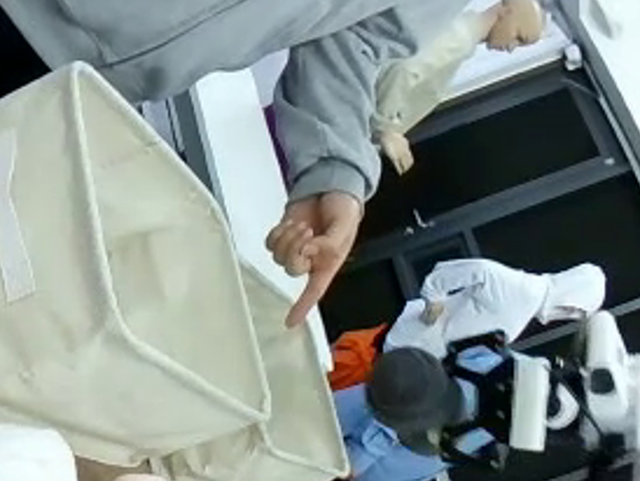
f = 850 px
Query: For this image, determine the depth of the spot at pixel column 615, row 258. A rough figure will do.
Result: 446 cm.
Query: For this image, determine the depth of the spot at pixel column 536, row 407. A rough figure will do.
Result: 69 cm.
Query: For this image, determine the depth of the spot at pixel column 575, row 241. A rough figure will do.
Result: 455 cm.
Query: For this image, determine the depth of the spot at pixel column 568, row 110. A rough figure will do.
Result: 473 cm.
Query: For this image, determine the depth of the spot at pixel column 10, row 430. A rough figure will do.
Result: 46 cm.
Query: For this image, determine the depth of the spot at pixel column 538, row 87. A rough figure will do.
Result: 481 cm.
